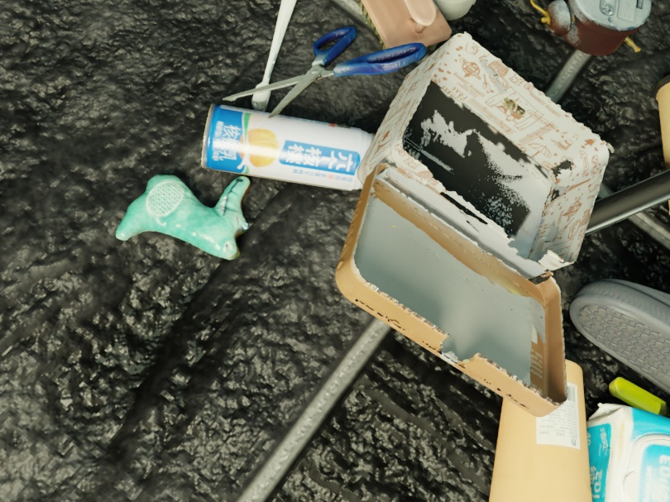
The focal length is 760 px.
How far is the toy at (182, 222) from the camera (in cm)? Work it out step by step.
Edge pixels: (129, 205), (248, 227)
True span ≈ 9.6 cm
Span in pixels = √((248 − 129)² + (227 − 205)²) = 121 px
Distance = focal length × true span ÷ span in pixels = 760 × 9.6 ÷ 121 = 60.3 cm
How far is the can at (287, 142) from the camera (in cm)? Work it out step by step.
Edge pixels: (204, 134), (361, 161)
True span ≈ 13.1 cm
Span in pixels = √((361 − 204)² + (161 − 134)²) = 159 px
Distance = focal length × true span ÷ span in pixels = 760 × 13.1 ÷ 159 = 62.6 cm
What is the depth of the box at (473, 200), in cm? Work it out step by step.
Edge pixels: (339, 257), (565, 398)
True span ≈ 20.1 cm
Span in pixels = √((565 − 339)² + (398 − 257)²) = 266 px
Distance = focal length × true span ÷ span in pixels = 760 × 20.1 ÷ 266 = 57.4 cm
